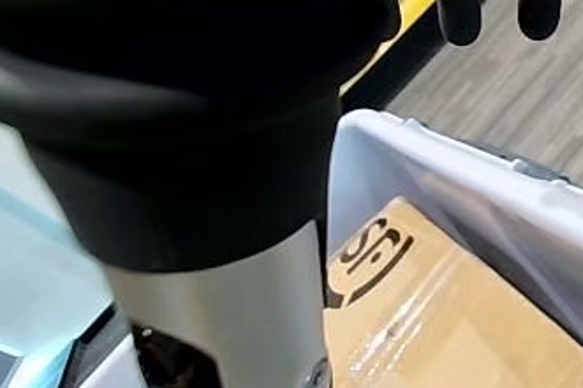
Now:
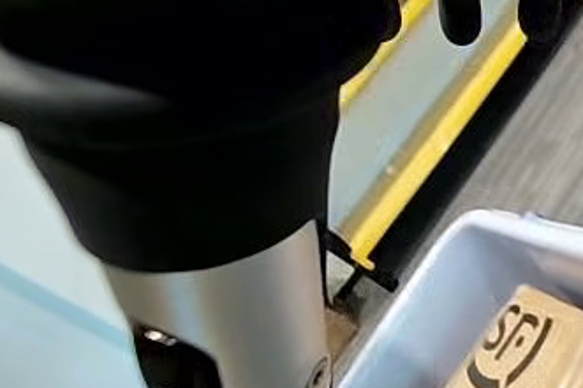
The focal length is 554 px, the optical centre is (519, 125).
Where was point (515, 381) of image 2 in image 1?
[358, 300]
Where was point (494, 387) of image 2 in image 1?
[337, 302]
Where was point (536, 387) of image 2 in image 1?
[376, 309]
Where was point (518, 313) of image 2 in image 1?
[383, 227]
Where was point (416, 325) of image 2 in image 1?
hidden
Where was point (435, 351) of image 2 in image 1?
hidden
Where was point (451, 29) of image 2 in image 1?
on the gripper
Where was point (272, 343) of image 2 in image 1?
on the gripper
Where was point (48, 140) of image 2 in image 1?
on the gripper
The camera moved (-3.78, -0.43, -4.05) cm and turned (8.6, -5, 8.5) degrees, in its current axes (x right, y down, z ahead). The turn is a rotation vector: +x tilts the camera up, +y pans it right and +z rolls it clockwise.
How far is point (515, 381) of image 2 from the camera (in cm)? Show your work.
In image 1: (358, 300)
Lens distortion: small
With the camera's turn undone = (358, 300) rotated by (-8.6, 5, -8.5) degrees = (436, 412)
Disparity in x = 436 - 515 = -79 px
Pixels from centre = 436 - 519 = -83 px
Depth = (focal length × move right - pixels from centre × move ahead) / disparity = (554 × (-3.78) - (-83) × (-4.05)) / (-79) = (-2094.12 - 336.15) / (-79) = -2430.27 / (-79) = 30.8 cm
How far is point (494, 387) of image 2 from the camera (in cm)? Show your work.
In image 1: (337, 302)
Lens distortion: small
With the camera's turn undone = (337, 302) rotated by (-8.6, 5, -8.5) degrees = (414, 417)
Disparity in x = 414 - 494 = -80 px
Pixels from centre = 414 - 519 = -105 px
Depth = (focal length × move right - pixels from centre × move ahead) / disparity = (554 × (-3.78) - (-105) × (-4.05)) / (-80) = (-2094.12 - 425.25) / (-80) = -2519.37 / (-80) = 31.5 cm
